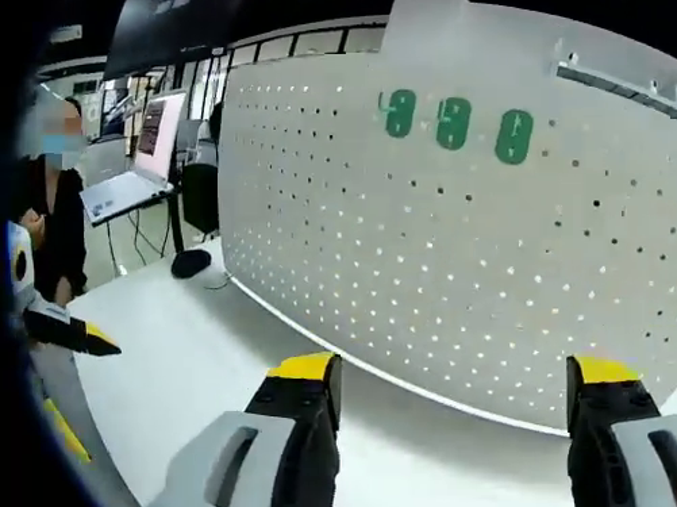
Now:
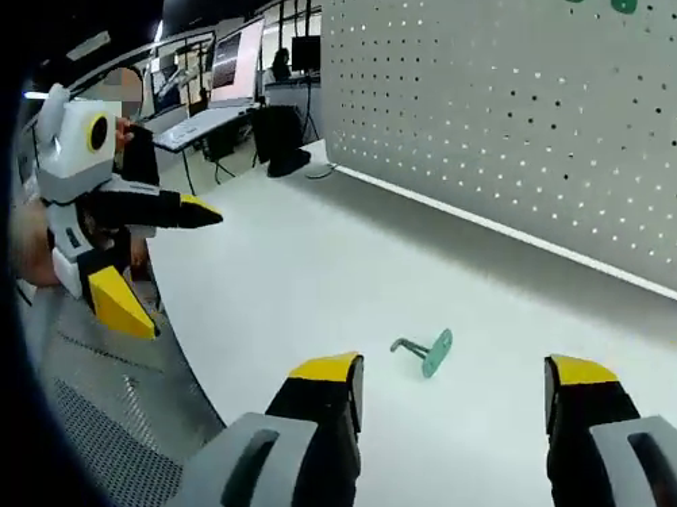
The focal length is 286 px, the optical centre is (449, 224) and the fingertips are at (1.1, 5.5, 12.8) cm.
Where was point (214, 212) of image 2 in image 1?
[112, 345]
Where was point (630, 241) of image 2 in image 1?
[532, 388]
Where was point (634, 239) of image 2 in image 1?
[536, 386]
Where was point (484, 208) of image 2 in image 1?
[375, 353]
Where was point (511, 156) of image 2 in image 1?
[402, 302]
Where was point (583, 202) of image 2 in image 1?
[479, 352]
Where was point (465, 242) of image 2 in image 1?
[355, 392]
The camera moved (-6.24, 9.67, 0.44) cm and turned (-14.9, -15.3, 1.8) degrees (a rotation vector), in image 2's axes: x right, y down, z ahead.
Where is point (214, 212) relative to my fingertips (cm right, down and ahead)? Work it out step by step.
Same point in image 1: (112, 345)
Lens distortion: too large to triangulate
Estimated depth: about 18.7 cm
Right of the camera: about -20.5 cm
Down from the camera: about -1.0 cm
From the fingertips = (right, down, depth) - fingertips = (-20.5, -1.0, 18.7) - (1.1, 5.5, 12.8) = (-21.6, -6.5, 5.9) cm
If I closed now, would that point be between the fingertips? no
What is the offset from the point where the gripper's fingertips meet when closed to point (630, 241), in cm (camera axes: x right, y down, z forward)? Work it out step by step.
Same point in image 1: (532, 388)
Lens distortion: too large to triangulate
Estimated depth: about 28.1 cm
Right of the camera: about 20.8 cm
Down from the camera: about 2.0 cm
From the fingertips = (right, down, depth) - fingertips = (20.8, 2.0, 28.1) - (1.1, 5.5, 12.8) = (19.7, -3.5, 15.3) cm
If I closed now, would that point be between the fingertips? no
